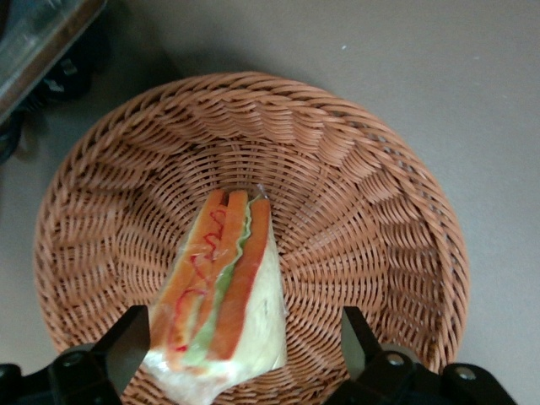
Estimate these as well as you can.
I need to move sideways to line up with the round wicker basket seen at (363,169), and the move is 3 in to the right.
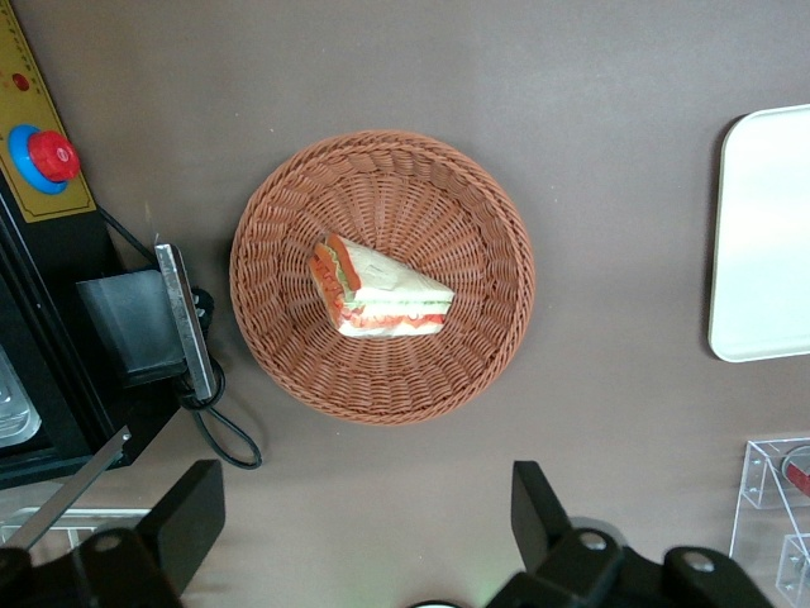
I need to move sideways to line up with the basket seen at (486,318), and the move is 4 in to the right.
